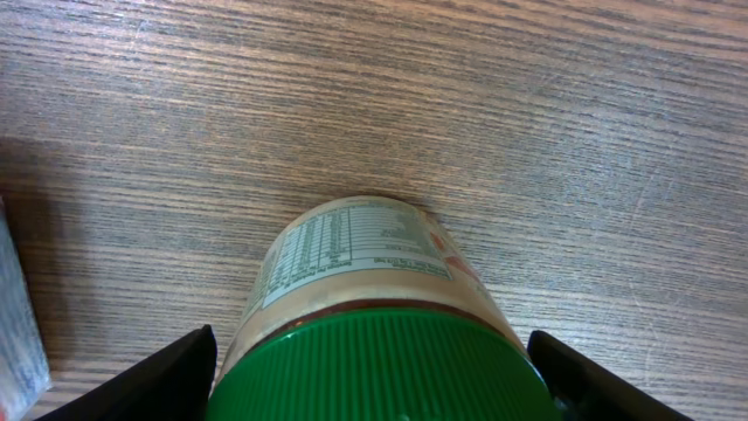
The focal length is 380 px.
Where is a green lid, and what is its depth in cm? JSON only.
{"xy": [375, 364], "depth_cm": 5.7}
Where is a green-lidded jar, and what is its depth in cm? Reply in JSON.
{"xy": [375, 339], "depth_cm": 6.0}
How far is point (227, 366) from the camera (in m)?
0.07
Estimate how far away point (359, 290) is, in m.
0.07
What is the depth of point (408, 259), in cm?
8.1
